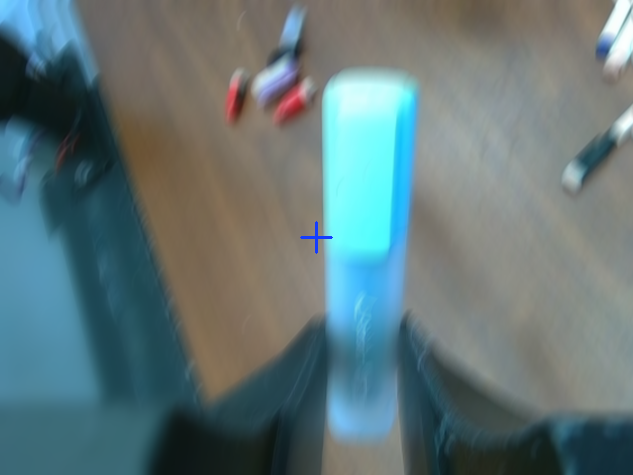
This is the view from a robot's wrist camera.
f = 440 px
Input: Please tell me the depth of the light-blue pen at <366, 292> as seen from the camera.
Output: The distance between the lens and the light-blue pen at <366, 292> is 12.7 centimetres.
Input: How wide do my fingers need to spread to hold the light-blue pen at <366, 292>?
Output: For the light-blue pen at <366, 292>, the width is 2.3 centimetres.
